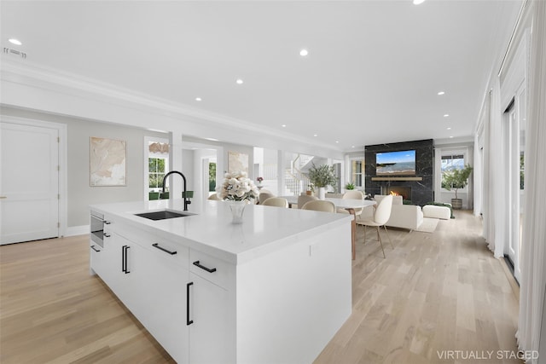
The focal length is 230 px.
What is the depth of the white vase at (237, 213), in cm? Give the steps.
Edges: (237, 200), (237, 224)
Actual size: about 15.2 cm
Size in pixels = 224 - 200 = 24 px
Distance = focal length * actual size / size in pixels = 230 * 15.2 / 24 = 145.7 cm
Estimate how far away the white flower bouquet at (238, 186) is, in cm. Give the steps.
Edges: (218, 191), (259, 191)
Actual size: about 25.9 cm
Size in pixels = 259 - 218 = 41 px
Distance = focal length * actual size / size in pixels = 230 * 25.9 / 41 = 145.3 cm
